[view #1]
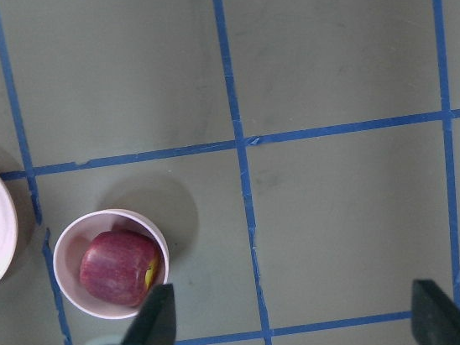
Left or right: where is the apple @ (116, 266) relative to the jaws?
left

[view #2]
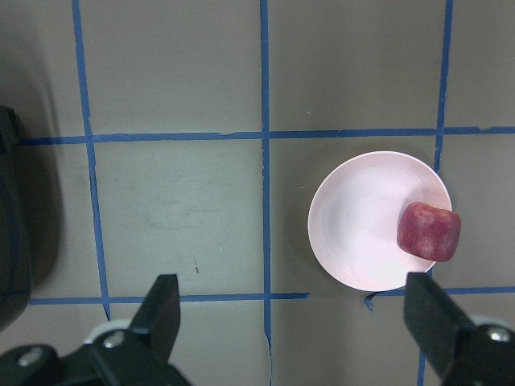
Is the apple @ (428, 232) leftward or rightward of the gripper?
right

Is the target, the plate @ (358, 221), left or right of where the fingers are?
right

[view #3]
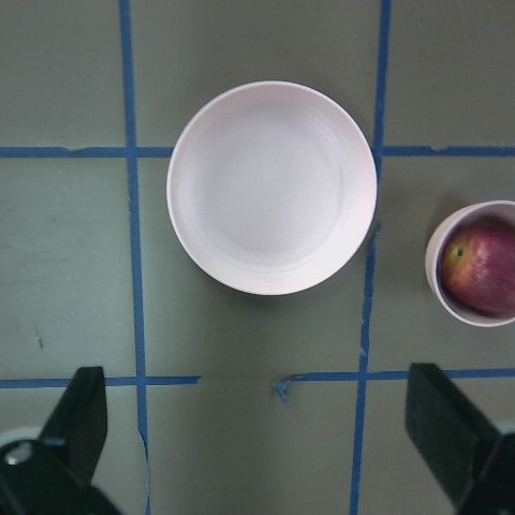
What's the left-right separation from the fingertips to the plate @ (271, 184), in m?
right by 0.033 meters

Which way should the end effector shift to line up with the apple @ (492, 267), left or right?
right

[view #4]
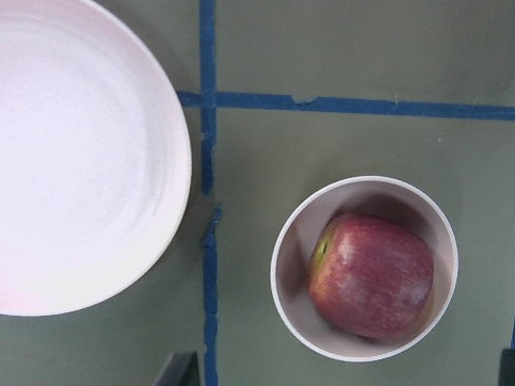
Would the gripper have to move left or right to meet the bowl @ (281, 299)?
left

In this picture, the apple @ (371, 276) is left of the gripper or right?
right

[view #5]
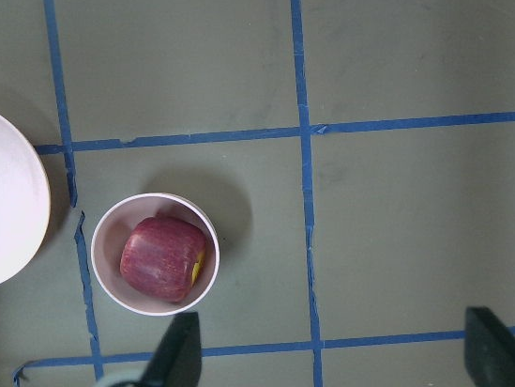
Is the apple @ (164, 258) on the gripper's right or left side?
left

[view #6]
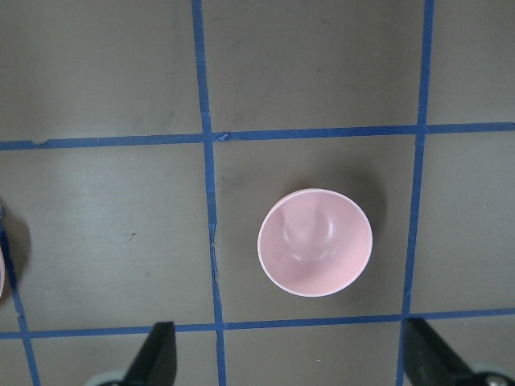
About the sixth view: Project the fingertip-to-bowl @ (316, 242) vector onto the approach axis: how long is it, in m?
0.277 meters

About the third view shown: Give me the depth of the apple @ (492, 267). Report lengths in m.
0.456 meters

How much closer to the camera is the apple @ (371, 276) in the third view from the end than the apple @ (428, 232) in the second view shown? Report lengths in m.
0.176 meters

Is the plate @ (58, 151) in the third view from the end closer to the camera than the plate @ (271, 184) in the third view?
yes

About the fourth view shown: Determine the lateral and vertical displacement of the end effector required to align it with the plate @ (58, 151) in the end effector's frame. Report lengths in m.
left by 0.174 meters, up by 0.064 meters

